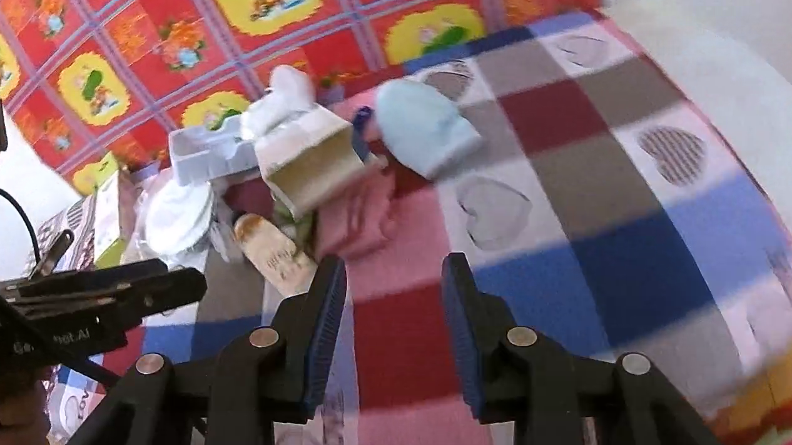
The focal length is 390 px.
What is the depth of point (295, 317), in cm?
8.9
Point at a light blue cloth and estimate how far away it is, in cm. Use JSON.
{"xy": [425, 131], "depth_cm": 30.4}
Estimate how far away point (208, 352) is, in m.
0.253
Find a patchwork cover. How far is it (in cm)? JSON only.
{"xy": [605, 210], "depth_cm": 22.9}
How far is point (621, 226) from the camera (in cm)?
21.7
